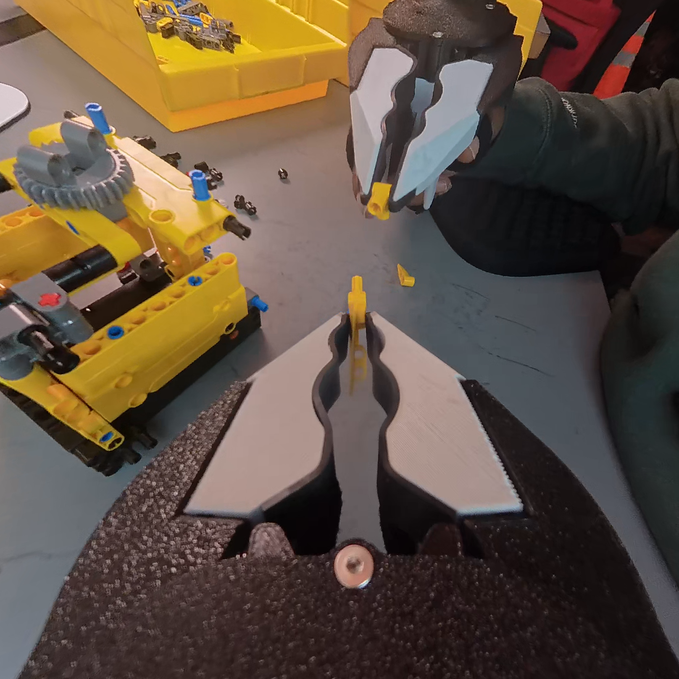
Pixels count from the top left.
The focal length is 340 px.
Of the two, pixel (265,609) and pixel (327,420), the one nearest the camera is pixel (265,609).
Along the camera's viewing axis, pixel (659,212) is 31.1 cm out.
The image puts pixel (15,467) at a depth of 15.4 cm.
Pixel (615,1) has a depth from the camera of 86.3 cm.
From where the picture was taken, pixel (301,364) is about 10.4 cm away.
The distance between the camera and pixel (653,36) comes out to 240.6 cm.
